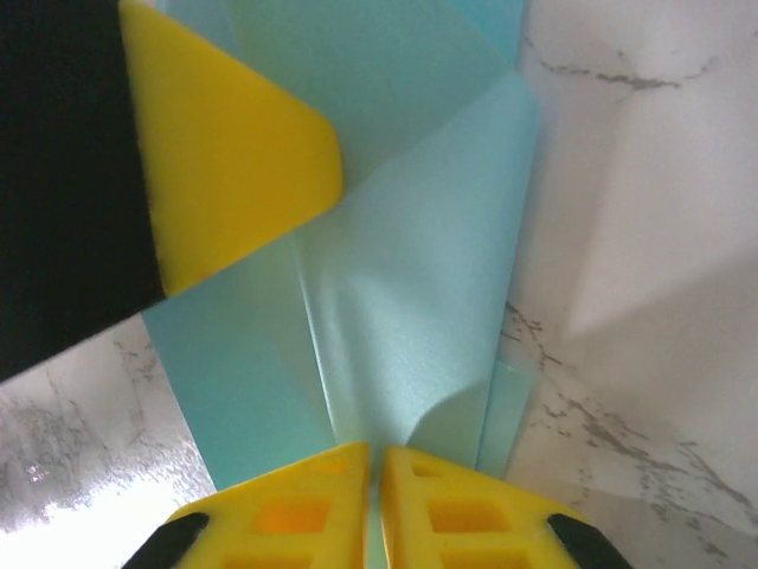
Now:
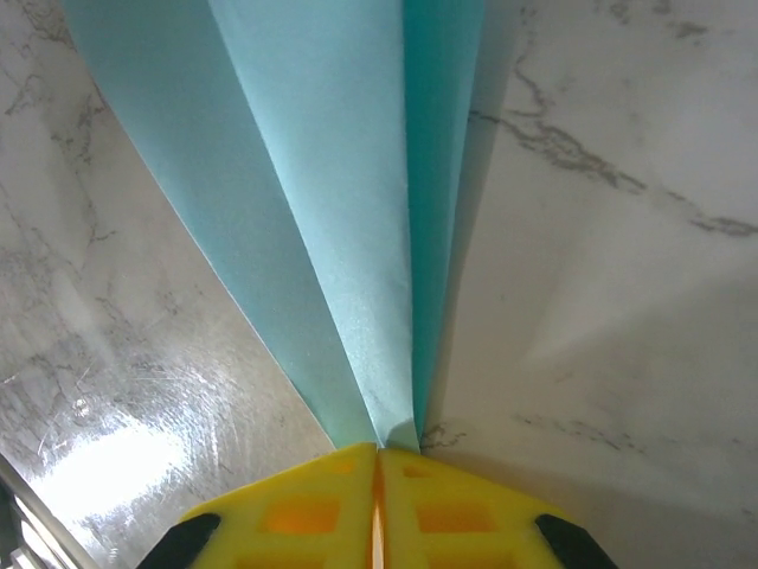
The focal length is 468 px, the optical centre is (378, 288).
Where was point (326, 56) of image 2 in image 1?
[405, 421]
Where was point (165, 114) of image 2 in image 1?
[237, 380]
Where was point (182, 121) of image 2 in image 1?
[254, 393]
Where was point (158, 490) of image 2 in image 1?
out of view
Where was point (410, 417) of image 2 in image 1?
moved
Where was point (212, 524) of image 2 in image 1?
on the gripper
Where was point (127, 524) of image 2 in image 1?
out of view
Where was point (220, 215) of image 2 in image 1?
hidden
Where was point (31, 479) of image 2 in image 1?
out of view
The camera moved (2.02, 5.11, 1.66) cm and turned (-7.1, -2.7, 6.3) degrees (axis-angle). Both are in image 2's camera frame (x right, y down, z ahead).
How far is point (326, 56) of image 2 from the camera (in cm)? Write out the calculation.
Match in image 1: (405, 421)
Lens distortion: small
With the camera's turn undone = (405, 421) rotated by (7.1, 2.7, -6.3) degrees = (437, 356)
Shift in y = 356 - 56 = 300 px
Pixels from centre = 356 - 288 = 68 px
Depth = (focal length * move down - pixels from centre * move ahead) / shift = (468 * 5.11 - 68 * 1.66) / 300 = (2391.48 - 112.88) / 300 = 2278.6 / 300 = 7.6 cm
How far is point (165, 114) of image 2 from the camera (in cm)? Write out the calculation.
Match in image 1: (237, 380)
Lens distortion: small
With the camera's turn undone = (237, 380) rotated by (7.1, 2.7, -6.3) degrees = (270, 333)
Shift in y = 333 - 114 = 219 px
Pixels from centre = 333 - 288 = 45 px
Depth = (focal length * move down - pixels from centre * move ahead) / shift = (468 * 5.11 - 45 * 1.66) / 219 = (2391.48 - 74.7) / 219 = 2316.78 / 219 = 10.6 cm
